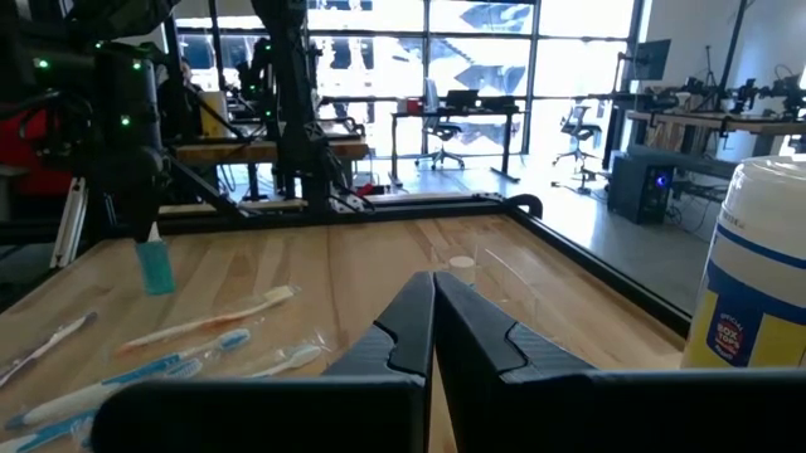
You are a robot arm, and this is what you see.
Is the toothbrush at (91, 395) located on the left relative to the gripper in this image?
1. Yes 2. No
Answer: 1. Yes
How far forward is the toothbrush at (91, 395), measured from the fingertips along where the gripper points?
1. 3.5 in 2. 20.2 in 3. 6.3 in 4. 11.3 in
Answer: 3. 6.3 in
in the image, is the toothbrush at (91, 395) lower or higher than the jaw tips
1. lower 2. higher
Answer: 1. lower
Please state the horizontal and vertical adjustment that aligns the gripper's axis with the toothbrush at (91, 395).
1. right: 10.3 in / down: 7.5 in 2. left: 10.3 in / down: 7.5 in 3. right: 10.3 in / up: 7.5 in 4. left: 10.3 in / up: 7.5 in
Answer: 2. left: 10.3 in / down: 7.5 in
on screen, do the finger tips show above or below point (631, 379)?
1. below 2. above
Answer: 2. above
